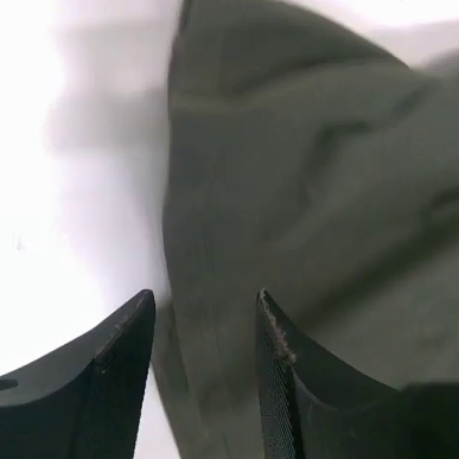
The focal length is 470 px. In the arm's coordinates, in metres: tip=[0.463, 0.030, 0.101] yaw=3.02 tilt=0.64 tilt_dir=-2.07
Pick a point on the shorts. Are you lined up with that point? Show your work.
Shorts: at (375, 195)
Going straight down, the gripper lands at: (167, 236)
Gap right in the picture ≈ 0.107 m
Gap up in the picture ≈ 0.015 m
Picture right, in the arm's axes = (cos(yaw), sin(yaw)) = (cos(3.02), sin(3.02)) = (-0.993, 0.121)
Picture up, in the arm's axes = (-sin(yaw), cos(yaw)) = (-0.121, -0.993)
Move = gap right · picture right + gap up · picture up = 0.107 · (-0.993, 0.121) + 0.015 · (-0.121, -0.993) = (-0.108, -0.002) m
Goal = tip + move = (0.463, 0.030) + (-0.108, -0.002) = (0.355, 0.028) m
Length of the move = √((-0.108)² + (-0.002)²) = 0.108 m
Lined up (within 0.02 m)? 0.108 ≥ 0.02, so no
